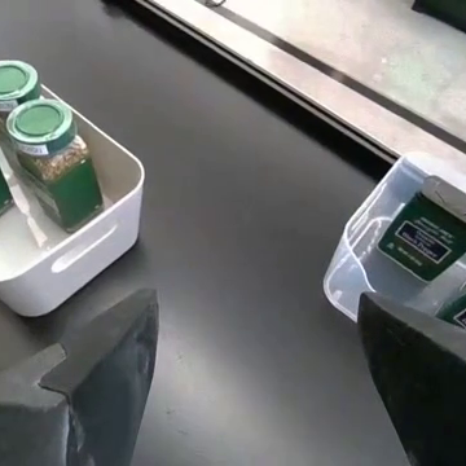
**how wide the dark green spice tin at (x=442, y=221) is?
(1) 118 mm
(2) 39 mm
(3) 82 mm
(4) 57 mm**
4

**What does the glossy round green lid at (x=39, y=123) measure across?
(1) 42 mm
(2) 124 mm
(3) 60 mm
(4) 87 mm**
1

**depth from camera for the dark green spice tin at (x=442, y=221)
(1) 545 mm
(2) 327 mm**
2

